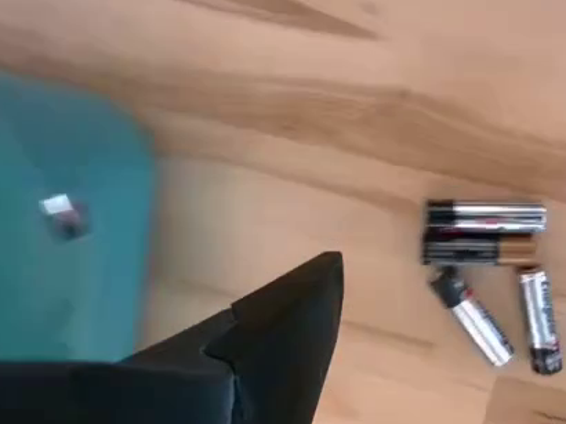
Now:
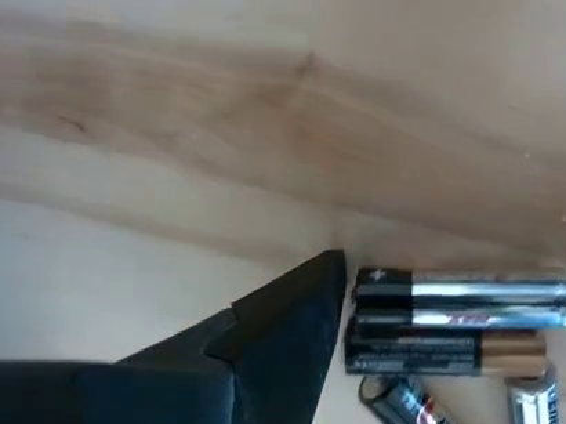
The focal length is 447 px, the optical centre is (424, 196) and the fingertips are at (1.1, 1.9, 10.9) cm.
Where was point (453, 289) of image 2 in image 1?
[478, 208]
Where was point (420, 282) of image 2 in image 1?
[462, 205]
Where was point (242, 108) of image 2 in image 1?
[371, 117]
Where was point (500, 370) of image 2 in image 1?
[510, 260]
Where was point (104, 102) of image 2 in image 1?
[303, 117]
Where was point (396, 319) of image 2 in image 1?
[446, 225]
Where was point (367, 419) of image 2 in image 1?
[430, 295]
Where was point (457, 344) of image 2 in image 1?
[483, 245]
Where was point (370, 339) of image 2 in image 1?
[433, 241]
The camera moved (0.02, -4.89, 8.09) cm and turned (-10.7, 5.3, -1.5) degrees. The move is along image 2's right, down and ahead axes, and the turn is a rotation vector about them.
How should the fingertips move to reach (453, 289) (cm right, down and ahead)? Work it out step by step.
Same point in image 1: (478, 208)
Lens distortion: small
Corrected for the turn = (478, 208) rotated by (10.7, -5.3, 1.5) degrees = (437, 125)
Parallax in y = 125 − 289 = -164 px
Pixels from centre = 125 − 196 = -71 px
Depth = (focal length × move down − pixels from centre × move ahead) ÷ parallax = (447 × (-4.89) − (-71) × 8.09) ÷ (-164) = (-2185.83 − (-574.39)) ÷ (-164) = -1611.44 ÷ (-164) = 9.8 cm
Right of the camera = (x − centre x) × depth ÷ focal length = (453 − 424) × 9.8 ÷ 447 = 0.6 cm
Down from the camera = (y − centre y) × depth ÷ focal length = (289 − 196) × 9.8 ÷ 447 = 2.0 cm
Offset = (right, down, depth) − fingertips = (0.6, 2.0, 9.8) − (1.1, 1.9, 10.9) = (-0.5, 0.1, -1.1) cm
If I closed now, would that point be between the fingertips? yes
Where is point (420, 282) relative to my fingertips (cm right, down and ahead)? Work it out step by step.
Same point in image 1: (462, 205)
Lens distortion: small
Corrected for the turn = (462, 205) rotated by (10.7, -5.3, 1.5) degrees = (422, 121)
Parallax in y = 121 − 282 = -161 px
Pixels from centre = 121 − 196 = -75 px
Depth = (focal length × move down − pixels from centre × move ahead) ÷ parallax = (447 × (-4.89) − (-75) × 8.09) ÷ (-161) = (-2185.83 − (-606.75)) ÷ (-161) = -1579.08 ÷ (-161) = 9.8 cm
Right of the camera = (x − centre x) × depth ÷ focal length = (420 − 424) × 9.8 ÷ 447 = -0.1 cm
Down from the camera = (y − centre y) × depth ÷ focal length = (282 − 196) × 9.8 ÷ 447 = 1.9 cm
Offset = (right, down, depth) − fingertips = (-0.1, 1.9, 9.8) − (1.1, 1.9, 10.9) = (-1.2, 0.0, -1.1) cm
If I closed now, would that point be between the fingertips? yes
